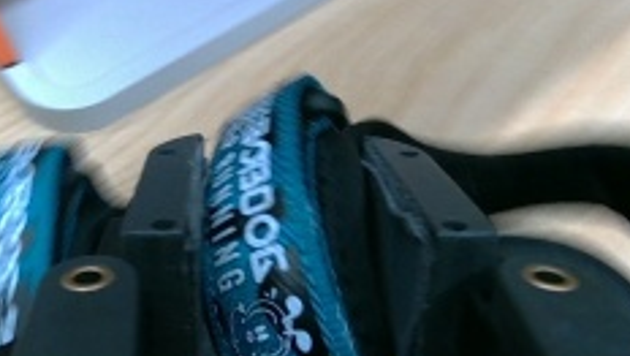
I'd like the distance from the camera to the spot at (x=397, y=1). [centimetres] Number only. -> 23.7
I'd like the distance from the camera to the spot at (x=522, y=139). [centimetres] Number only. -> 20.6
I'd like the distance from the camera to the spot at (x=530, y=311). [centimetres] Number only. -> 7.0
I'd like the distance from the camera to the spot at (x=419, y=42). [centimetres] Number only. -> 22.6
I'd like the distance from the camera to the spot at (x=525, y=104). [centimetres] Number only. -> 21.6
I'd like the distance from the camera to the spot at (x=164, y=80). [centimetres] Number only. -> 19.6
